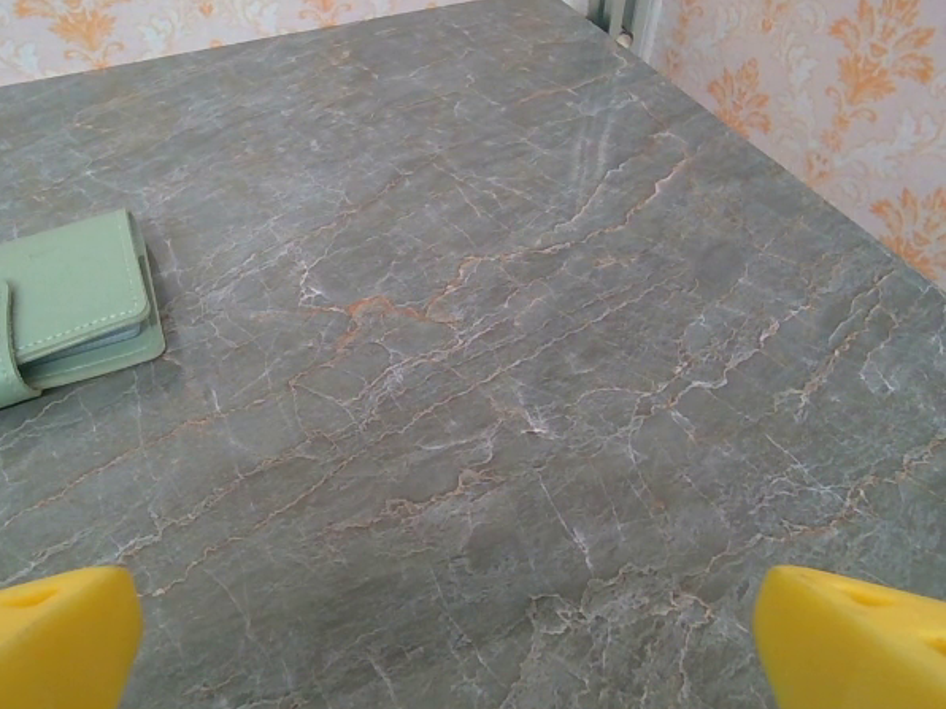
### what's the side-to-side gap from the fingers to the card holder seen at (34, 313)
Roughly is fine. Spell it out.
left five inches

### Would the hand remain short of the card holder following a 2.5 inches forward move along its axis? (yes/no)
yes

